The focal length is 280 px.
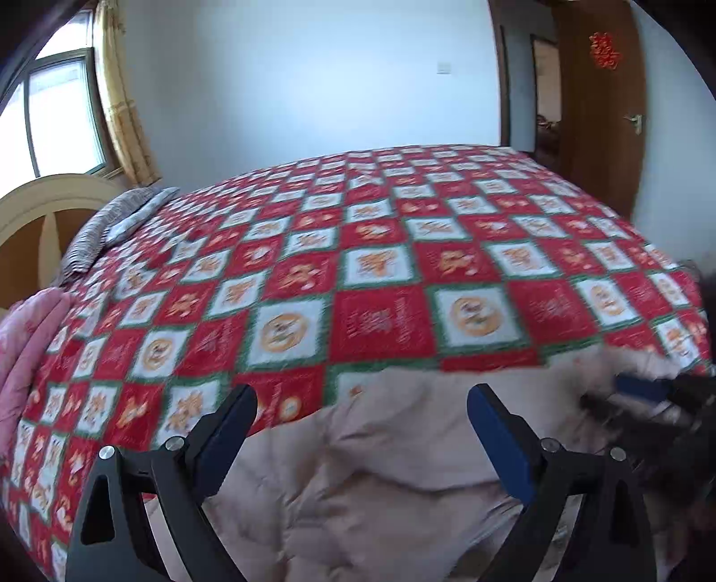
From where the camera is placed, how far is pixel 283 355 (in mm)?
241

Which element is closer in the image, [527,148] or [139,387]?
[139,387]

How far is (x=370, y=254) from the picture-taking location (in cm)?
33.5

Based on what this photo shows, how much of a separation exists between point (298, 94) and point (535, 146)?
10.806 ft

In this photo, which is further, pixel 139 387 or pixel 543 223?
pixel 543 223

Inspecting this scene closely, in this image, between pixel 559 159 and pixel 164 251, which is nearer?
pixel 164 251

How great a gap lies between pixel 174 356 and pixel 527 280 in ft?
1.356

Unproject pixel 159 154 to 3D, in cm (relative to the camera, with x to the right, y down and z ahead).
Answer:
(-155.0, -118.4, 144.9)

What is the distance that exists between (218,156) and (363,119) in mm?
1050

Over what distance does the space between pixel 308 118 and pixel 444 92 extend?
36.57 inches

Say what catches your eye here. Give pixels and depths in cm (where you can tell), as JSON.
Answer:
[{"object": "red-and-white patchwork quilt", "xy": [381, 287], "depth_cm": 28.6}, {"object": "wooden door", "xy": [600, 112]}]

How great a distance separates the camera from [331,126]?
1.526 metres

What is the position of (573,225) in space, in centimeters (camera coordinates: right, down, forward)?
(37.0, -14.4, 35.8)

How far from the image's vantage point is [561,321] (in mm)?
223

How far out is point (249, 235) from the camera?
45.8 cm

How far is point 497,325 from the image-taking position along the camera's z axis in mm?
232

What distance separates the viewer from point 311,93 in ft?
4.470

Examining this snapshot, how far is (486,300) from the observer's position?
0.840 feet
